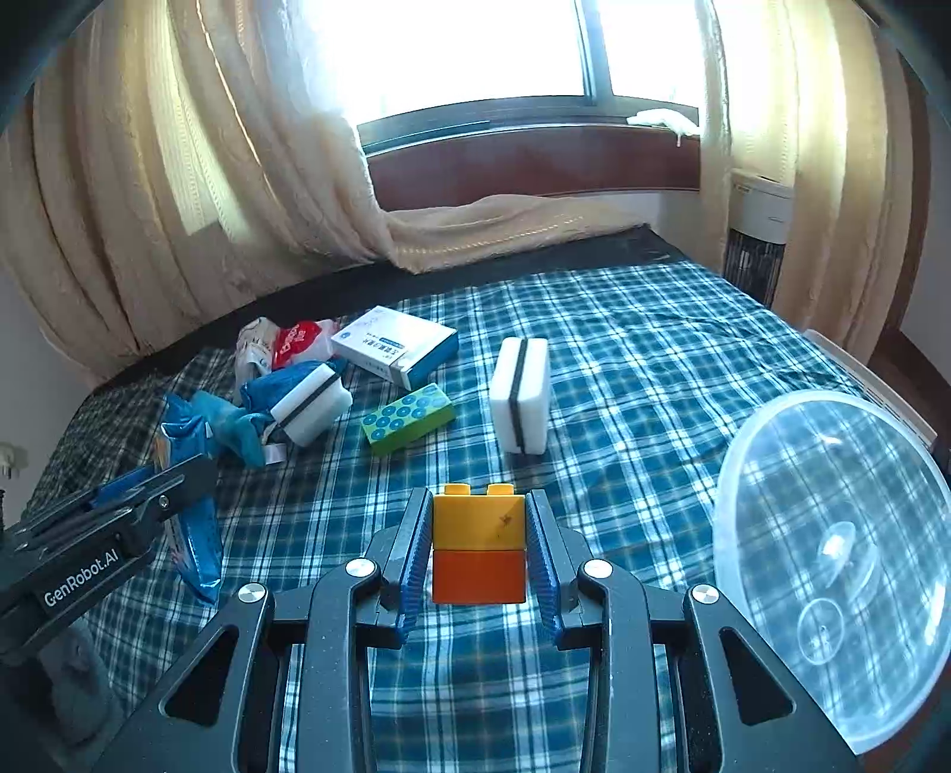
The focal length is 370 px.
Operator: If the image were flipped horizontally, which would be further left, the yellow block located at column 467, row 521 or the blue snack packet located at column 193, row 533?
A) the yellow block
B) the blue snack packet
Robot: A
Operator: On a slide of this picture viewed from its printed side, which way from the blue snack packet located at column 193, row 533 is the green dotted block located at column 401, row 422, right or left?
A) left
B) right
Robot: B
